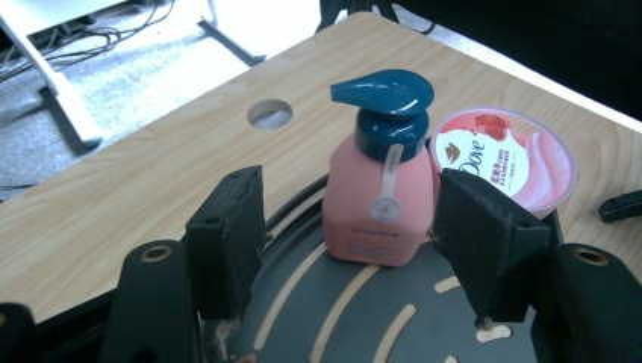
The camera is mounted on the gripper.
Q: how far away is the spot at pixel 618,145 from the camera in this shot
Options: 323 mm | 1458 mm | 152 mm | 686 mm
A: 323 mm
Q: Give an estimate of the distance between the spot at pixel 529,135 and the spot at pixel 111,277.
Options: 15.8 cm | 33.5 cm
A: 33.5 cm
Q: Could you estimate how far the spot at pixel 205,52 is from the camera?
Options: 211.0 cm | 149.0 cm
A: 149.0 cm
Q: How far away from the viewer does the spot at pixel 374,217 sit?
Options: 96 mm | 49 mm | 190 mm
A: 190 mm
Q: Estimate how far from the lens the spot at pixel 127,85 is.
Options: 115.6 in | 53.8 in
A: 53.8 in
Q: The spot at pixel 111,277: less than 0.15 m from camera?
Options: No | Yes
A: No
